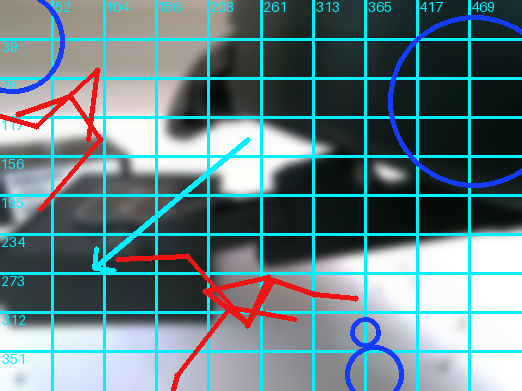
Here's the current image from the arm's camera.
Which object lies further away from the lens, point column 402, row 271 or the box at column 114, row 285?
Point column 402, row 271.

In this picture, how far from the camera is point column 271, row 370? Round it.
12 centimeters.

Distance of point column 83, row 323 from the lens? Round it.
14 centimeters.

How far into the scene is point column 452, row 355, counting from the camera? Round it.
13 centimeters.

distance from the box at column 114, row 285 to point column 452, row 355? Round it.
14 centimeters.

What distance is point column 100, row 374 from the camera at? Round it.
12 centimeters.

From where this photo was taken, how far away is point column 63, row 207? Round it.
16 centimeters.

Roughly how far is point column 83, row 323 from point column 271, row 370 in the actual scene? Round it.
8 centimeters.

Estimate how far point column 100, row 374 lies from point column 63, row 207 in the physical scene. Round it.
8 centimeters.

